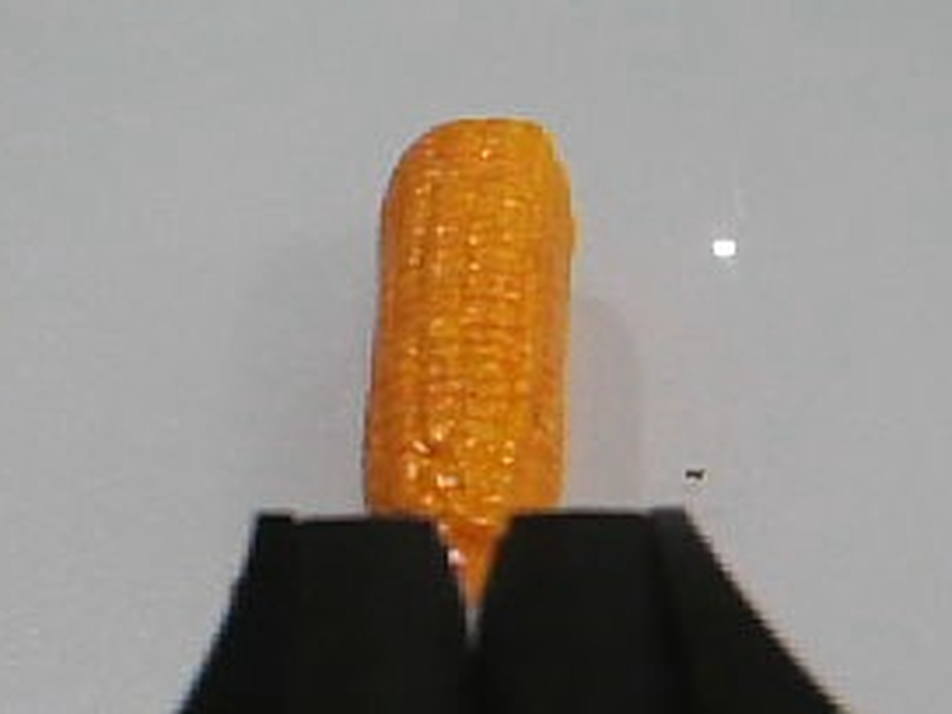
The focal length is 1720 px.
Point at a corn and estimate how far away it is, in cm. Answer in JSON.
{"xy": [474, 302], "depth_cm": 34.3}
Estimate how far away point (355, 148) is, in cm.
48.1
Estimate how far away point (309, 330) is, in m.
0.414
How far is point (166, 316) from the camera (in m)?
0.426
